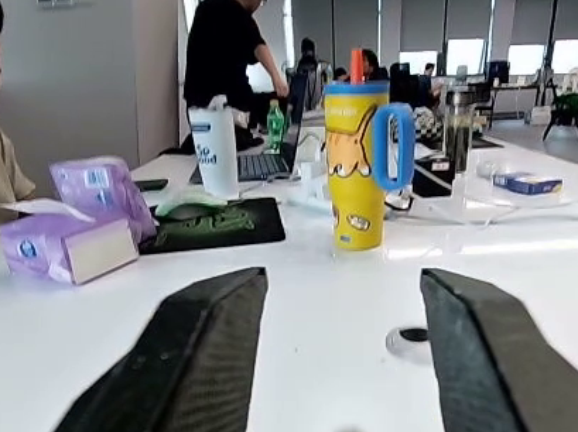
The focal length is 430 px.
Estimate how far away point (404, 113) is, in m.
0.492
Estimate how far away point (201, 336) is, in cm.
6.5
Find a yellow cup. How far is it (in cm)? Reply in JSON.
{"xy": [359, 115], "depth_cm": 51.7}
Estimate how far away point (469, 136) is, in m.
0.974
